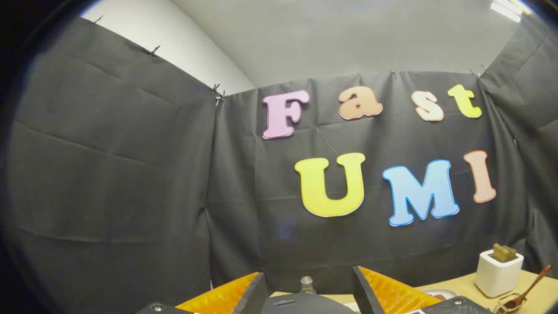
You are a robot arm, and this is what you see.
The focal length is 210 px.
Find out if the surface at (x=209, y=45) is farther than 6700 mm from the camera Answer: No.
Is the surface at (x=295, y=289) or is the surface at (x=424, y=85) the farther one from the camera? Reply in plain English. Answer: The farther one is the surface at (x=424, y=85).
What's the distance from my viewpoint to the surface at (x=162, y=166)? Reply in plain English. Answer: Maybe 944 mm.
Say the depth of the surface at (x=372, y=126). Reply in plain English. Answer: Depth: 1015 mm.
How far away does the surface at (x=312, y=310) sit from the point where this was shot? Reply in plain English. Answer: Close to 333 mm.
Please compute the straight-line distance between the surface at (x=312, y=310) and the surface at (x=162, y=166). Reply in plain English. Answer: About 982 mm apart.
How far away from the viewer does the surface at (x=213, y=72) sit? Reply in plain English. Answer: Close to 2729 mm.
